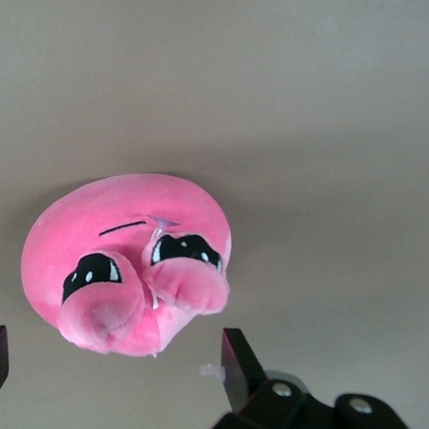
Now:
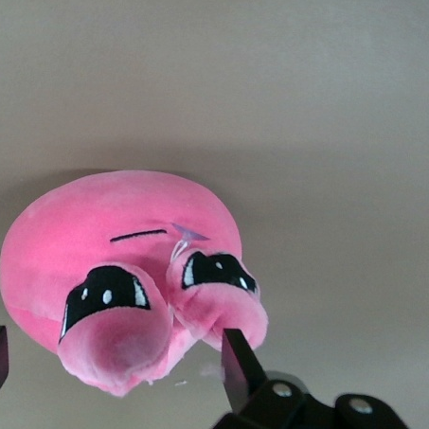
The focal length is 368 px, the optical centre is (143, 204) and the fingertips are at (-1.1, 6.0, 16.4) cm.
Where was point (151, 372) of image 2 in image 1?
[127, 333]
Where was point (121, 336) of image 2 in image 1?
[96, 303]
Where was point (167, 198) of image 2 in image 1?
[147, 194]
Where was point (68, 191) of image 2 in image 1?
[68, 199]
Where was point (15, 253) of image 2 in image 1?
[29, 255]
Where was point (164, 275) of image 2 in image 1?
[140, 257]
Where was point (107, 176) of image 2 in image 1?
[100, 182]
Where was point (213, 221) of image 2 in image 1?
[192, 210]
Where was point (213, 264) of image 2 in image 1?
[178, 244]
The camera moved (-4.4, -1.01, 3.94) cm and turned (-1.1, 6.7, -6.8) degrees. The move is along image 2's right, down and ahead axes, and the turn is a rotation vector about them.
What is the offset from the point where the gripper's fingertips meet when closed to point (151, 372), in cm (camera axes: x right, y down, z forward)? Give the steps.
In image 1: (127, 333)
Lens distortion: small
With the camera's turn undone = (127, 333) rotated by (1.1, -6.7, 6.8) degrees = (69, 322)
Parallax in x = 69 - 151 = -82 px
Pixels from centre = 69 - 143 = -74 px
Depth = (focal length * move right - pixels from centre * move ahead) / parallax = (368 * (-4.4) - (-74) * 3.94) / (-82) = (-1619.2 - (-291.56)) / (-82) = -1327.64 / (-82) = 16.2 cm
Right of the camera = (x - centre x) * depth / focal length = (151 - 143) * 16.2 / 368 = 0.4 cm
Down from the camera = (y - centre y) * depth / focal length = (372 - 204) * 16.2 / 368 = 7.4 cm
Offset = (right, down, depth) - fingertips = (0.4, 7.4, 16.2) - (-1.1, 6.0, 16.4) = (1.5, 1.4, -0.2) cm
Would the fingertips close on that exact spot? maybe
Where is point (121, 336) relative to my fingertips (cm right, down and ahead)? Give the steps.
In image 1: (96, 303)
Lens distortion: small
With the camera's turn undone = (96, 303) rotated by (1.1, -6.7, 6.8) degrees = (41, 289)
Parallax in x = 41 - 121 = -80 px
Pixels from centre = 41 - 143 = -102 px
Depth = (focal length * move right - pixels from centre * move ahead) / parallax = (368 * (-4.4) - (-102) * 3.94) / (-80) = (-1619.2 - (-401.88)) / (-80) = -1217.32 / (-80) = 15.2 cm
Right of the camera = (x - centre x) * depth / focal length = (121 - 143) * 15.2 / 368 = -0.9 cm
Down from the camera = (y - centre y) * depth / focal length = (336 - 204) * 15.2 / 368 = 5.5 cm
Offset = (right, down, depth) - fingertips = (-0.9, 5.5, 15.2) - (-1.1, 6.0, 16.4) = (0.2, -0.5, -1.2) cm
Would the fingertips close on that exact spot? yes
